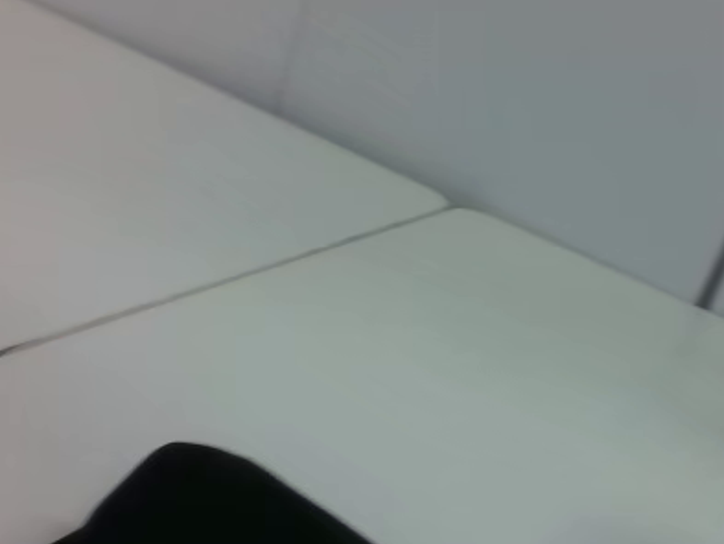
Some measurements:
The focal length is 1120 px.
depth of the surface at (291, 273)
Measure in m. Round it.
0.65 m

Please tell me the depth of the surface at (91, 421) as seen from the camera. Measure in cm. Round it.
44 cm

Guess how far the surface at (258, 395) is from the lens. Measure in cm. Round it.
50 cm

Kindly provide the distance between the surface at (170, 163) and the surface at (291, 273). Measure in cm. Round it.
16 cm

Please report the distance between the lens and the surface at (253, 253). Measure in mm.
655 mm

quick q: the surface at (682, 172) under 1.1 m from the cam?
yes

